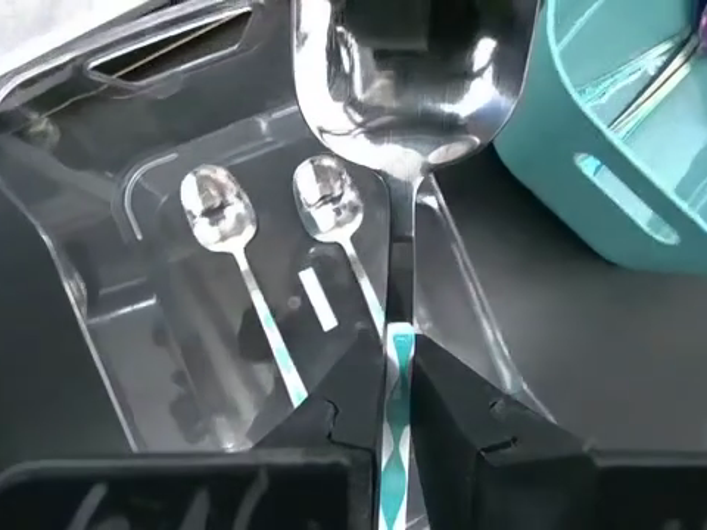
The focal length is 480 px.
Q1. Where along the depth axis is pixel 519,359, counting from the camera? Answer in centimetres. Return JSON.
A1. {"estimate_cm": 29.4}

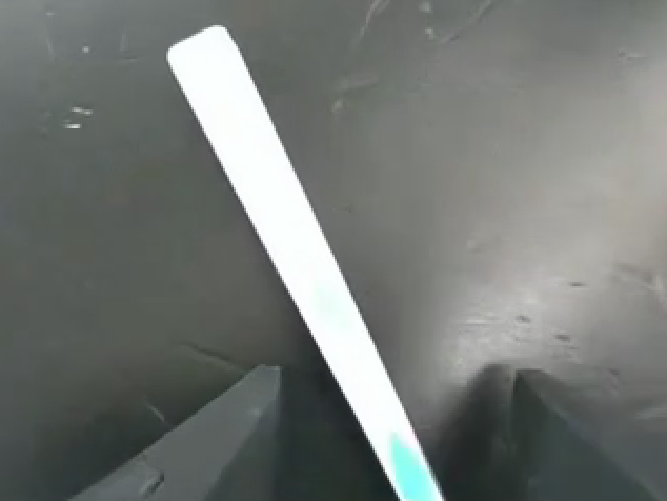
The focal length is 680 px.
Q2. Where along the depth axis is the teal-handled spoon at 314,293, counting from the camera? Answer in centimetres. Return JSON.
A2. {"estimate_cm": 11.4}

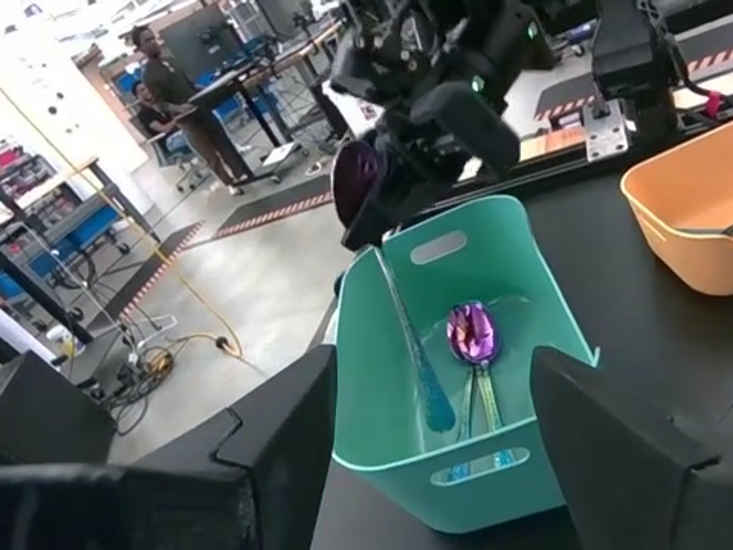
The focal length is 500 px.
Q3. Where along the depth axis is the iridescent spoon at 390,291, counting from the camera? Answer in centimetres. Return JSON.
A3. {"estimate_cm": 51.9}

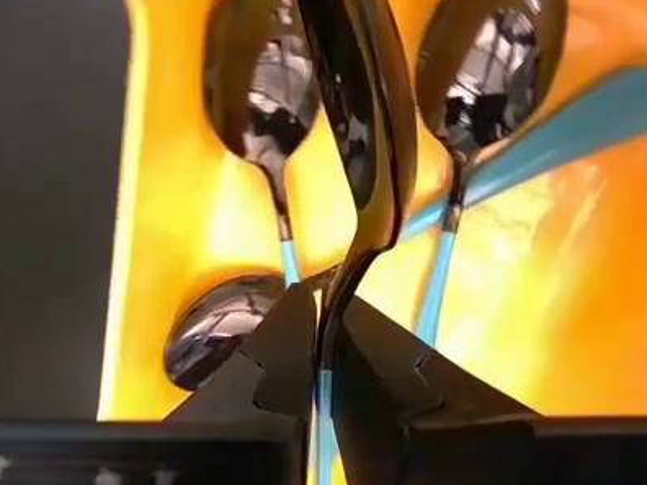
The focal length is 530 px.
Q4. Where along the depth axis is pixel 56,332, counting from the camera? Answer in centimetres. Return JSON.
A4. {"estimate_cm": 22.6}

